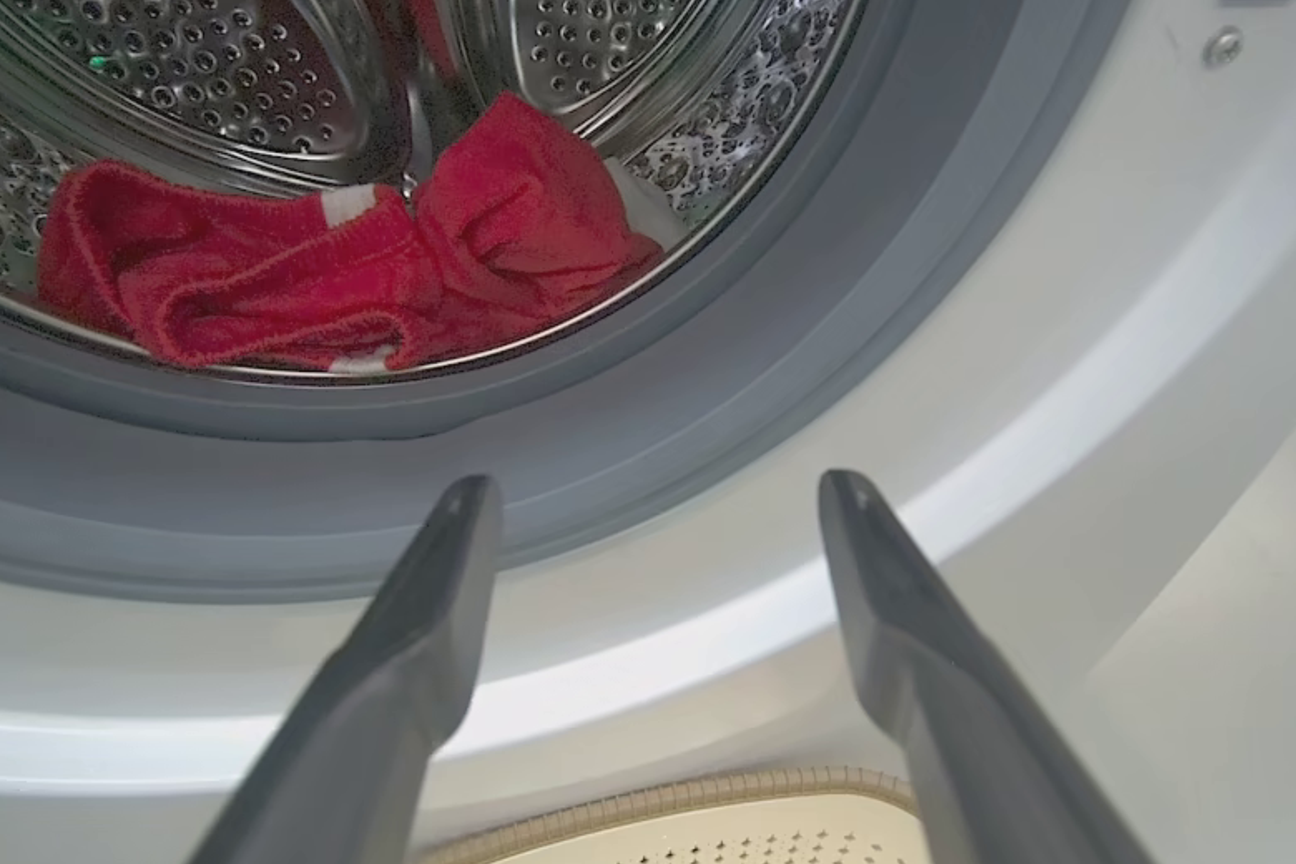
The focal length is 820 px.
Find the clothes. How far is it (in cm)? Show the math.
Position in the image: (348, 260)
Edges: (42, 301), (622, 203)
Size in the image = √((622 − 42)² + (301 − 203)²) = 588 px
Real size ≈ 17.8 cm
Distance = focal length × real size ÷ size in the image = 820 × 17.8 ÷ 588 = 24.8 cm
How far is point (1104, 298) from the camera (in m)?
0.21
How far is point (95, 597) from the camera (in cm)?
20.5
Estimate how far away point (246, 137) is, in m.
0.47
